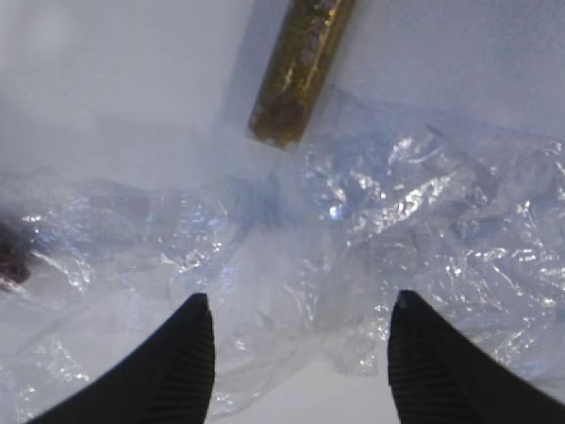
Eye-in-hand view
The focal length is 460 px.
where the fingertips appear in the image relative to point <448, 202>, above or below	Below
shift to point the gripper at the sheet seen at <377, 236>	Right by 2.4 cm and up by 0.7 cm
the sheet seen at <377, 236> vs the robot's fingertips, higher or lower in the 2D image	Higher
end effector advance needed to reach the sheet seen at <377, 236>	2.5 cm
